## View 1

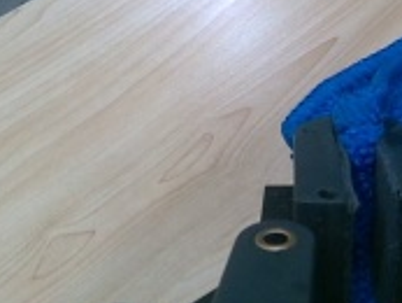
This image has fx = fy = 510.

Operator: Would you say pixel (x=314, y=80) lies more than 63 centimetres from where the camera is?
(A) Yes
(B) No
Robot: B
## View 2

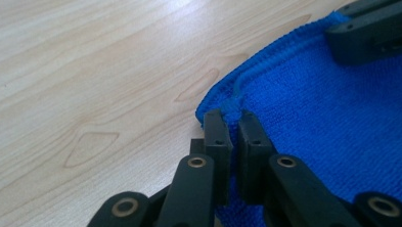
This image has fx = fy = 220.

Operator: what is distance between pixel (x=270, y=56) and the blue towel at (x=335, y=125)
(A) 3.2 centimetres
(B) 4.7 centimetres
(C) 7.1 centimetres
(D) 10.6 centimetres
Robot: B
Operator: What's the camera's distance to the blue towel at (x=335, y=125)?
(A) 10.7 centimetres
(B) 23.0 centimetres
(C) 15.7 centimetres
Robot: A
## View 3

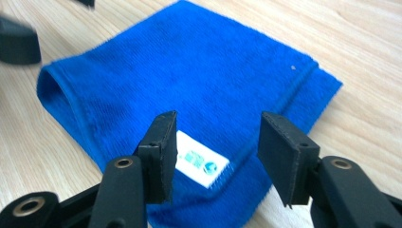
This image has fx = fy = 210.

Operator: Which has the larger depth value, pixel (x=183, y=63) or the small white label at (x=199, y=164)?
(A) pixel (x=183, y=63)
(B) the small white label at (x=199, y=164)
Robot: A
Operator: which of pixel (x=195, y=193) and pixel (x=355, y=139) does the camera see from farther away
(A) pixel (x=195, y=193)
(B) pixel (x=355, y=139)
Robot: B
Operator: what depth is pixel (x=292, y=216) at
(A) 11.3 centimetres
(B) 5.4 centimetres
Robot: A
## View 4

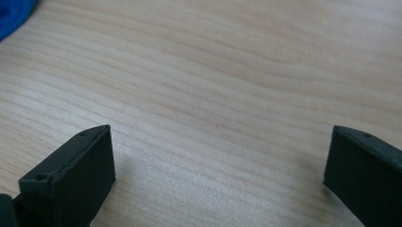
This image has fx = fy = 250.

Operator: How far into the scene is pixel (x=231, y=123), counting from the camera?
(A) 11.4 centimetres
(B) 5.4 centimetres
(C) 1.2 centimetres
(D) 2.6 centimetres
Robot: A
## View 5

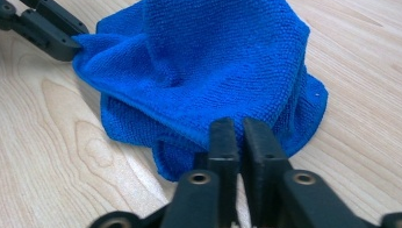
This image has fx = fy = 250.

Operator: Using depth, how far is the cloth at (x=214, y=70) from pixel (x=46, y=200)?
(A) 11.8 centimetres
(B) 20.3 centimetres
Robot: A
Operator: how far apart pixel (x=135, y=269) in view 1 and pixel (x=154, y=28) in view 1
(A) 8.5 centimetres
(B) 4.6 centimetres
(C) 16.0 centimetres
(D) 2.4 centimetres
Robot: C
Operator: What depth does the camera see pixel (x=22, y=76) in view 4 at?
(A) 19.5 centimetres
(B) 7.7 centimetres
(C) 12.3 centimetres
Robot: C
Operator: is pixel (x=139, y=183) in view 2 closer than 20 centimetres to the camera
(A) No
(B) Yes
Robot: B
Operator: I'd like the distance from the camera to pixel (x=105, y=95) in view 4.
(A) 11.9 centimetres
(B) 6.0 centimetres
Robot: A
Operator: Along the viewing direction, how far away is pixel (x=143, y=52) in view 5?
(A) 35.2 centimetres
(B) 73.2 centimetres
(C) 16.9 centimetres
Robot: C
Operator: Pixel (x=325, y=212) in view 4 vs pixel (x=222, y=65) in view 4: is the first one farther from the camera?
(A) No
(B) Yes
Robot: A
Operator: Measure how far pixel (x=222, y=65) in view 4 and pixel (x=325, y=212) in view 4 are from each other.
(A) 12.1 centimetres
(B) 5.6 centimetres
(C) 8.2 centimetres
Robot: C
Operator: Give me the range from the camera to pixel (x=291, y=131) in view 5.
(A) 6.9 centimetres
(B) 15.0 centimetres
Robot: B
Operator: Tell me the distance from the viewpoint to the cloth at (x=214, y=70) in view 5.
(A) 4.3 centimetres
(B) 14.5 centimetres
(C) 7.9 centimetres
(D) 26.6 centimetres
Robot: B
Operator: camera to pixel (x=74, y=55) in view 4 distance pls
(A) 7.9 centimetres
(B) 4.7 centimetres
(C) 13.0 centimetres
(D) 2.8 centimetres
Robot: C
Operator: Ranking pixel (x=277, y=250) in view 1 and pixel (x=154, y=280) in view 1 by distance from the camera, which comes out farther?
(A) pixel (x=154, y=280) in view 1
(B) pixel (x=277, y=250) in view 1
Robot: A
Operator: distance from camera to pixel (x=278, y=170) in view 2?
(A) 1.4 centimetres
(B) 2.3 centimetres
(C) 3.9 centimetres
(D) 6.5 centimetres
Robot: D
